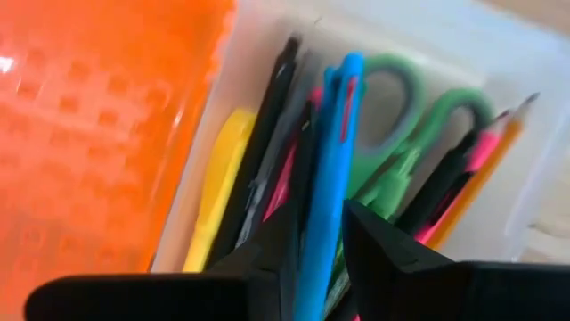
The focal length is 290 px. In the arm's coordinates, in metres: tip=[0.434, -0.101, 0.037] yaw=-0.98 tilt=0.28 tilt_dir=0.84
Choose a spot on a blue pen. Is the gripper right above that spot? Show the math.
Blue pen: pixel (334, 152)
Where the gripper would land: (317, 210)
Error right in the picture ≈ 0.006 m
Error up in the picture ≈ 0.021 m
Picture right, in the arm's axes = (cos(yaw), sin(yaw)) = (cos(-0.98), sin(-0.98)) = (0.557, -0.830)
Picture up, in the arm's axes = (-sin(yaw), cos(yaw)) = (0.830, 0.557)
Move = error right · picture right + error up · picture up = 0.006 · (0.557, -0.830) + 0.021 · (0.830, 0.557) = (0.021, 0.007) m
Target = tip + move = (0.434, -0.101) + (0.021, 0.007) = (0.455, -0.094) m
Distance to move = √(0.021² + 0.007²) = 0.022 m
Lined up (within 0.02 m)? 0.022 ≥ 0.02, so no
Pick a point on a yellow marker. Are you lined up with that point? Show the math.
Yellow marker: pixel (218, 186)
Where the gripper would land: (317, 210)
Error right in the picture ≈ -0.045 m
Error up in the picture ≈ 0.004 m
Picture right, in the arm's axes = (cos(yaw), sin(yaw)) = (cos(-0.98), sin(-0.98)) = (0.557, -0.830)
Picture up, in the arm's axes = (-sin(yaw), cos(yaw)) = (0.830, 0.557)
Move = error right · picture right + error up · picture up = -0.045 · (0.557, -0.830) + 0.004 · (0.830, 0.557) = (-0.022, 0.040) m
Target = tip + move = (0.434, -0.101) + (-0.022, 0.040) = (0.412, -0.061) m
Distance to move = √((-0.022)² + 0.040²) = 0.046 m
Lined up (within 0.02 m)? 0.046 ≥ 0.02, so no
